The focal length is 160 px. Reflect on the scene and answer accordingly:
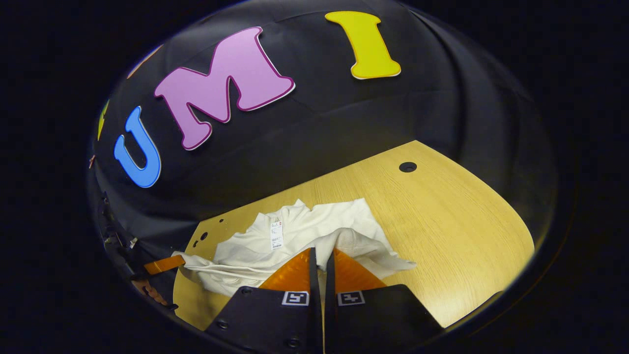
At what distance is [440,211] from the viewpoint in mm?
258

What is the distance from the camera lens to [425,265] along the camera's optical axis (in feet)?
0.600

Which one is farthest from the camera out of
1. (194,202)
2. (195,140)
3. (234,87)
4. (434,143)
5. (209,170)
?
(194,202)

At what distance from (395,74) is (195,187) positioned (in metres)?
0.817

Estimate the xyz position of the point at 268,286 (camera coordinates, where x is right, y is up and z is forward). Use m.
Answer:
(-0.030, -0.075, 0.075)

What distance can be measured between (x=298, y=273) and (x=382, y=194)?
347 millimetres

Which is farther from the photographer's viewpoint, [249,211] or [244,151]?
[249,211]

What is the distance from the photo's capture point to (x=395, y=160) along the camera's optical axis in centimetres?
48.0

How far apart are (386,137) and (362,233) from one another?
1.273 feet

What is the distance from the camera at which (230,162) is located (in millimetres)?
436

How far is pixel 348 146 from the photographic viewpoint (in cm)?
49.2

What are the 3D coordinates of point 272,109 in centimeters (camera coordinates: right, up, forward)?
(-10.7, 20.5, 35.1)

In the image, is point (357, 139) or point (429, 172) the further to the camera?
point (357, 139)

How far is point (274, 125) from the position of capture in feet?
1.266

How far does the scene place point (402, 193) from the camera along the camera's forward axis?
1.163 feet

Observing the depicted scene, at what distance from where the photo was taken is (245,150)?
419 millimetres

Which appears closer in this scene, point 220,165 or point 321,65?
point 321,65

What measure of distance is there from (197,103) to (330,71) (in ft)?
1.162

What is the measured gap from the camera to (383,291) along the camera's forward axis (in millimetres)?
60

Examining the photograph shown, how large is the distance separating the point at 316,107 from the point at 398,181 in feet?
1.051

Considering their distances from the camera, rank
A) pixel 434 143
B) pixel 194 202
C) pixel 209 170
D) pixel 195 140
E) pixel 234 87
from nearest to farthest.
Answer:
pixel 234 87, pixel 195 140, pixel 209 170, pixel 434 143, pixel 194 202

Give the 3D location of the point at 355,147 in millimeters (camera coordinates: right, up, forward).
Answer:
(133, 126, 502)

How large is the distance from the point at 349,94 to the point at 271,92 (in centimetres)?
20.6
